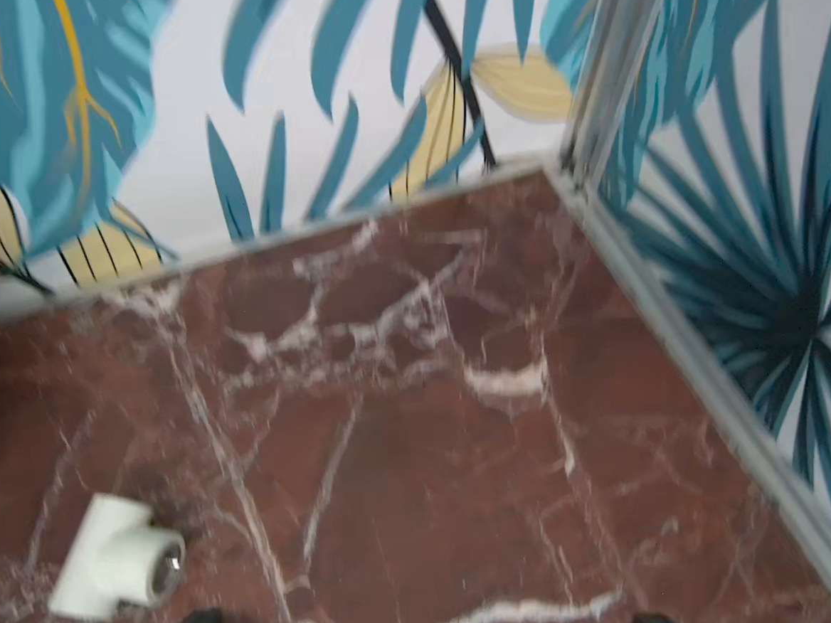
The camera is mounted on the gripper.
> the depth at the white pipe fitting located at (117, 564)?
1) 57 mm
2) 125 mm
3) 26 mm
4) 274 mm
4
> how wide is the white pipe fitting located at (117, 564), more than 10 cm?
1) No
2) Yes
1
